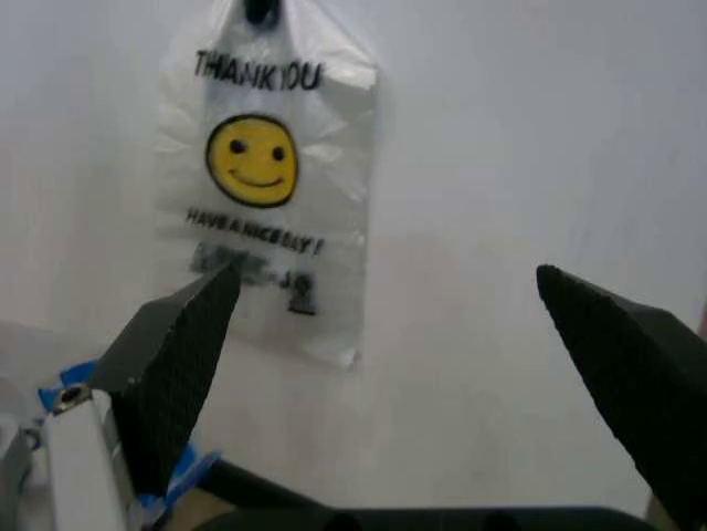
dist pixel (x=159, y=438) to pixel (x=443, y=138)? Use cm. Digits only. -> 38
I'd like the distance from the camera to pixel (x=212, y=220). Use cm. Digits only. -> 48
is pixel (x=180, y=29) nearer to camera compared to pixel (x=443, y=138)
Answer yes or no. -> No.
